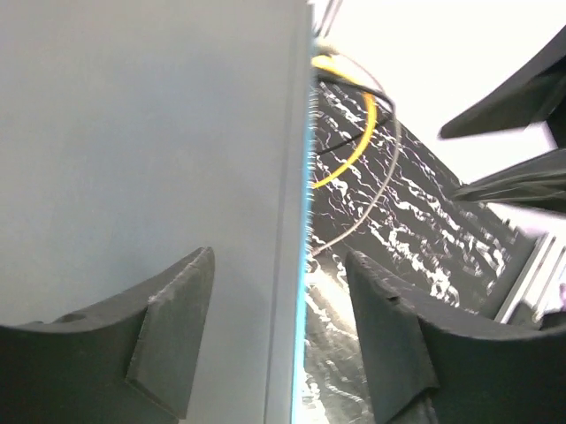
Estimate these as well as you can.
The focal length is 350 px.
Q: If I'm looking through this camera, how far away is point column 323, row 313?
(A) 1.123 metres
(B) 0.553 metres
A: B
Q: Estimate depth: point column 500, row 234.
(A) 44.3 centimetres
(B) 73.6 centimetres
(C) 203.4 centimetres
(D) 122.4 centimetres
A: B
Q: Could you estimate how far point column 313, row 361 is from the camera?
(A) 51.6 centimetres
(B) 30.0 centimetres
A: A
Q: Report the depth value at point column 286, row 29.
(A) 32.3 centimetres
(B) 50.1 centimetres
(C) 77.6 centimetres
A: A
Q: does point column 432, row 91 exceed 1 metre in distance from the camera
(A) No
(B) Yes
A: A
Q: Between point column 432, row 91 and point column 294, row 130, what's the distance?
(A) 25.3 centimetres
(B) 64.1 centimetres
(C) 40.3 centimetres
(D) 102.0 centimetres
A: B
